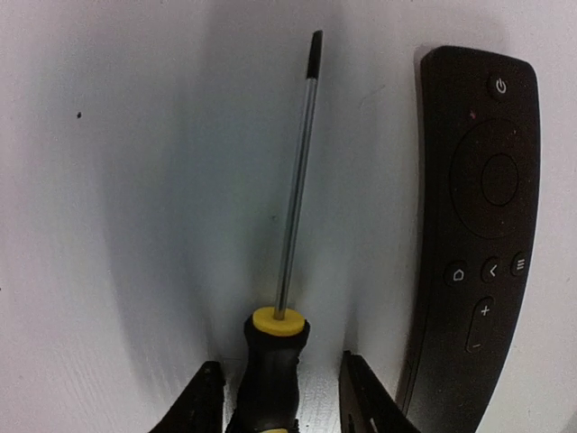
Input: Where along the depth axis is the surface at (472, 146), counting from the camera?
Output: 0.068 metres
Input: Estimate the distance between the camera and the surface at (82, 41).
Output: 0.071 metres
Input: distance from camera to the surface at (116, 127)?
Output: 0.077 metres
